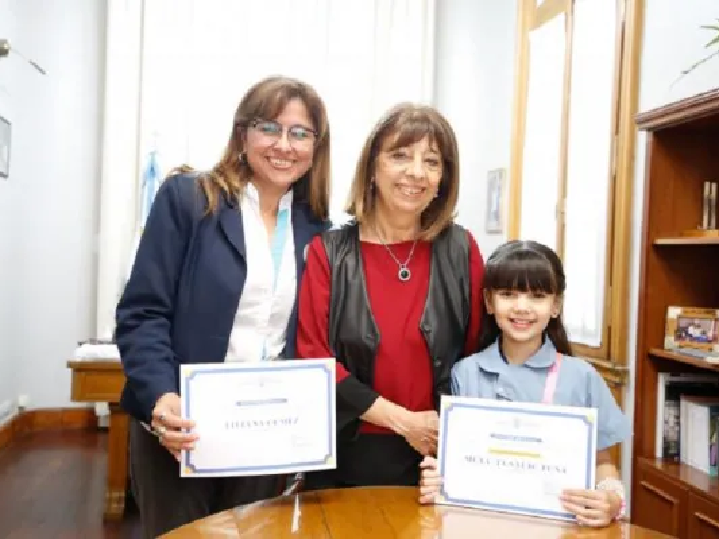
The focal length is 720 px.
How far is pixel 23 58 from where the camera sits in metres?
4.70

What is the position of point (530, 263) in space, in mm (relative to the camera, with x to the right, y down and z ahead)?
(370, -13, 1562)

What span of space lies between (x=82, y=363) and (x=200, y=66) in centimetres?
261

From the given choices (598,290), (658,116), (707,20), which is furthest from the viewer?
(598,290)

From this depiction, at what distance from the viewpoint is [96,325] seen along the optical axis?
5.10 meters

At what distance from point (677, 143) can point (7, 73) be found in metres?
3.87

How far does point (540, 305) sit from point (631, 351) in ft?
6.10

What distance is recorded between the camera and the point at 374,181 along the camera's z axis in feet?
5.28

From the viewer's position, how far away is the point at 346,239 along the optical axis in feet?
5.22

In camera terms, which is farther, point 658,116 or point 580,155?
point 580,155

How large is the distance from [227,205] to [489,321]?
2.07 ft

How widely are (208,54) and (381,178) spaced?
158 inches

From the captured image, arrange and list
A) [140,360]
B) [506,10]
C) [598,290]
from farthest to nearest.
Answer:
1. [506,10]
2. [598,290]
3. [140,360]

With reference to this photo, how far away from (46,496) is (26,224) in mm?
2099

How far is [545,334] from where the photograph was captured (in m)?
1.61

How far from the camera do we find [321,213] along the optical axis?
67.8 inches

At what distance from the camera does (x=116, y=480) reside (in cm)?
336

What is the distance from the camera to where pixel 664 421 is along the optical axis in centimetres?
246

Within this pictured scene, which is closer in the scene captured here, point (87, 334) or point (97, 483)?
point (97, 483)

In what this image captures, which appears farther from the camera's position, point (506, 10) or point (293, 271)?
point (506, 10)

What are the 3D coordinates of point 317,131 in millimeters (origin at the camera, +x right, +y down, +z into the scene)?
(-96, -316, 1641)

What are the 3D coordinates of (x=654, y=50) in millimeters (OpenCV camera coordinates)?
(1258, -934, 3090)

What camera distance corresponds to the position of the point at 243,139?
1.63m
